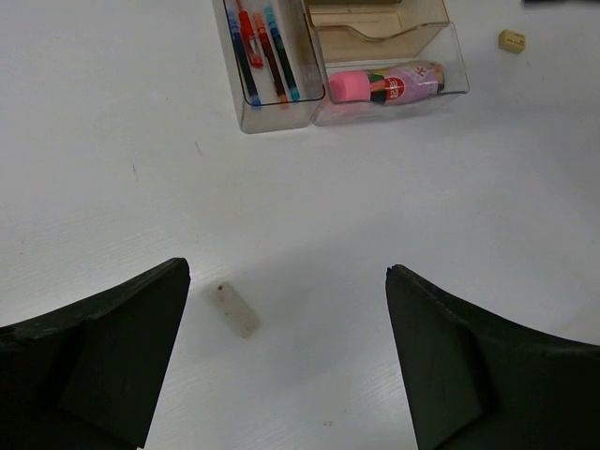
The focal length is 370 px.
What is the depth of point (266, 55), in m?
0.398
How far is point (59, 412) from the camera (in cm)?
7.3
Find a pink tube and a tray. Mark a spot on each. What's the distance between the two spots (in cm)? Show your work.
Pink tube: pixel (389, 84), depth: about 38.4 cm
Tray: pixel (274, 118), depth: about 36.3 cm
Offset in the image plane: about 12.7 cm
Depth offset = 38.4 - 36.3 = 2.1 cm
Straight-line distance = sqrt(offset in the image plane^2 + depth offset^2) = sqrt(12.7^2 + 2.1^2) = 12.9 cm
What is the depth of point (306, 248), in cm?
37.4
